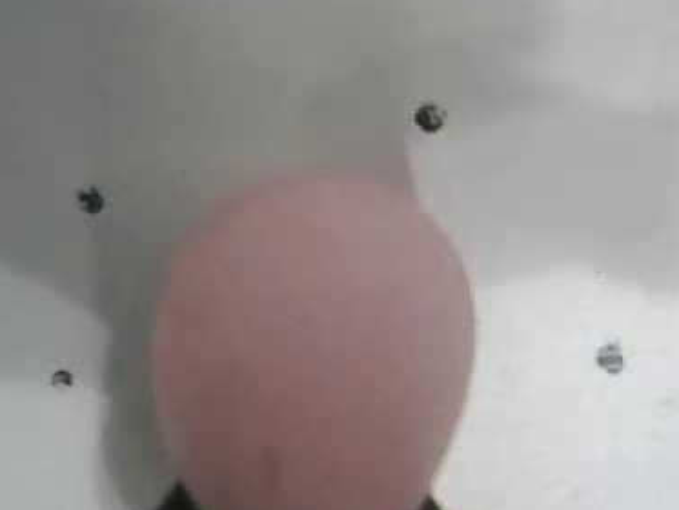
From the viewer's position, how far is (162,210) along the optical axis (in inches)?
5.05

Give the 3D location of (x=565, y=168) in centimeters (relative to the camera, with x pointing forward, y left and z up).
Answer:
(12.7, -3.0, 1.2)

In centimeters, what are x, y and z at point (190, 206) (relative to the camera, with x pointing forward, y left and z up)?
(12.8, 2.1, 0.7)

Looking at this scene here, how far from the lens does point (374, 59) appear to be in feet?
0.398

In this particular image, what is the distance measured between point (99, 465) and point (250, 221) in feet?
0.158

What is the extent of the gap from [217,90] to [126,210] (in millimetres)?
22

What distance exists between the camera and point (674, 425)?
0.143 meters

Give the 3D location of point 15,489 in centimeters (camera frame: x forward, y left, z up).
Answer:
(14.7, 5.1, -3.7)

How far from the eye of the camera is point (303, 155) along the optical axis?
0.126 meters

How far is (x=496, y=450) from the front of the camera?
0.472 feet

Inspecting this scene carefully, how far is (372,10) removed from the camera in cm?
11.9

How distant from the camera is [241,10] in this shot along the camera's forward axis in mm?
119

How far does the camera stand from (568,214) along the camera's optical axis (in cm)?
12.9

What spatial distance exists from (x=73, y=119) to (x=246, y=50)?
25mm

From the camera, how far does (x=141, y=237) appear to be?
5.11 inches

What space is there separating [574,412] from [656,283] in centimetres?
2.3

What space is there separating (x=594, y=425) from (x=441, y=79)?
0.058 m

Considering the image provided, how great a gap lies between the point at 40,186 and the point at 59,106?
1.2 cm
